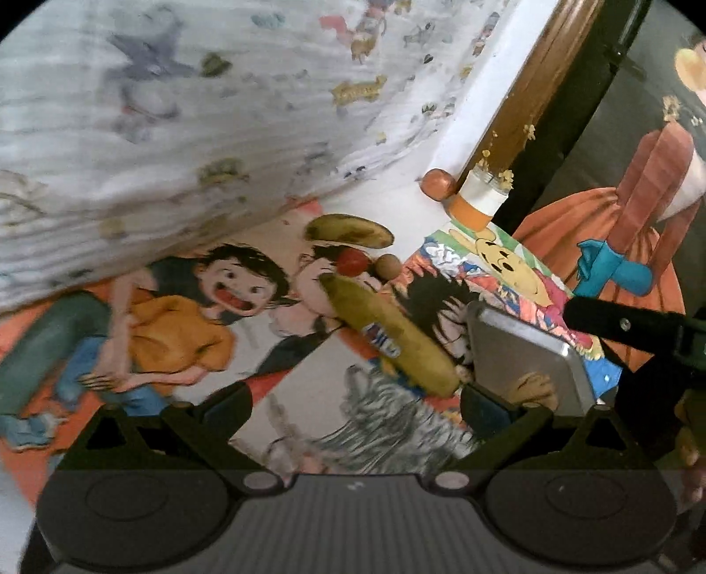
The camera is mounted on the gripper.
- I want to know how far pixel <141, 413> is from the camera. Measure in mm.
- 150 millimeters.
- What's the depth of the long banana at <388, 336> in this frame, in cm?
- 25.0 centimeters.
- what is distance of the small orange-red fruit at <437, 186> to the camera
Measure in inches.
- 22.7 inches.
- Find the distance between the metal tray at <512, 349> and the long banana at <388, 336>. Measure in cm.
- 18.9 centimeters.
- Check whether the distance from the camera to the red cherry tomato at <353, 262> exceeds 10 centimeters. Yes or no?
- Yes.
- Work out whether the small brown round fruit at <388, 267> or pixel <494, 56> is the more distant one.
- Pixel <494, 56>.
